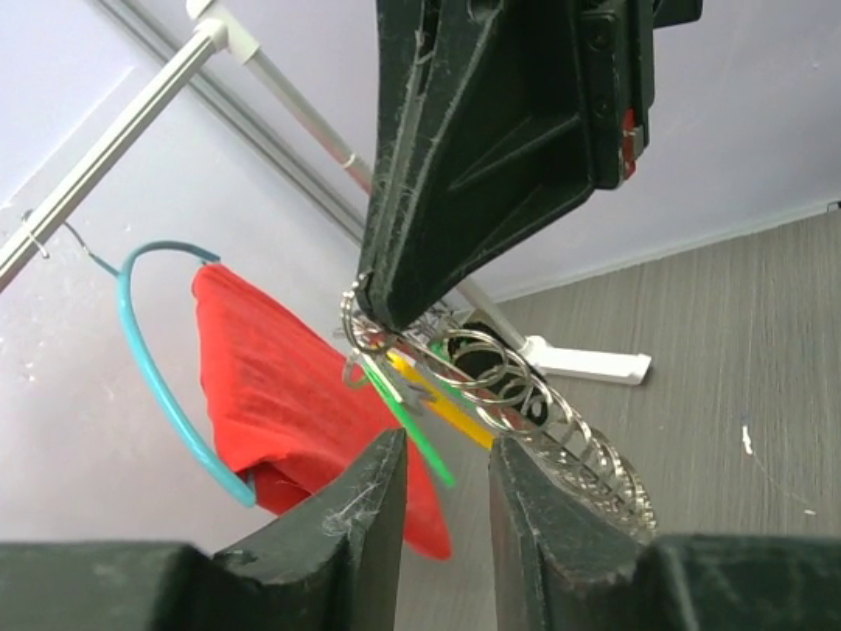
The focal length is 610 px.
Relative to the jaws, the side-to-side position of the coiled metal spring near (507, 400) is 0.016 metres to the right.
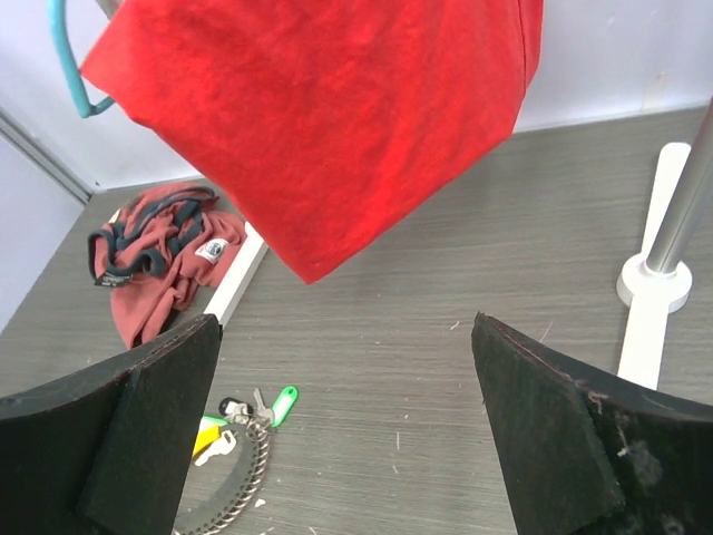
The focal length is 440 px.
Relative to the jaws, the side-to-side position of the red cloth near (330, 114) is 0.012 metres to the left.
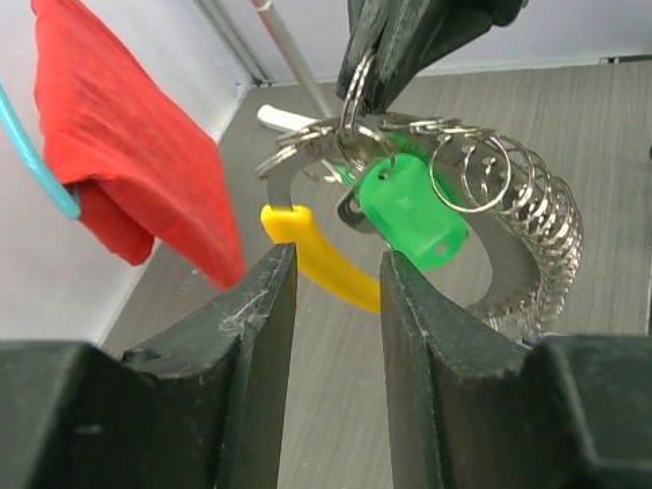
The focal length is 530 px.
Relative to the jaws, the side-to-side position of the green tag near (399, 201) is 0.017 metres to the right.
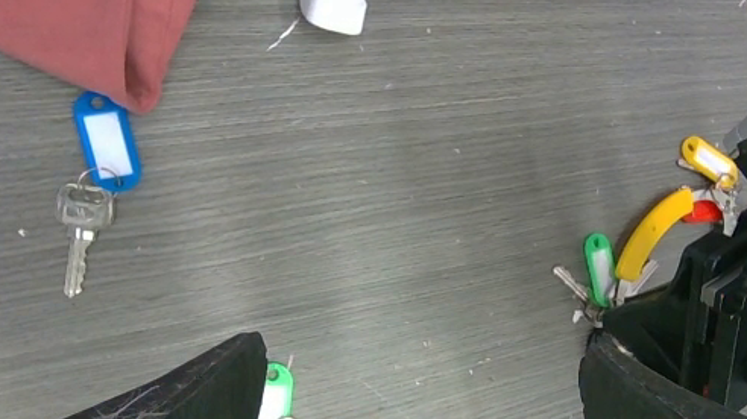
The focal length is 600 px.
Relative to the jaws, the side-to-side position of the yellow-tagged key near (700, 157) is 0.190 metres to the right.
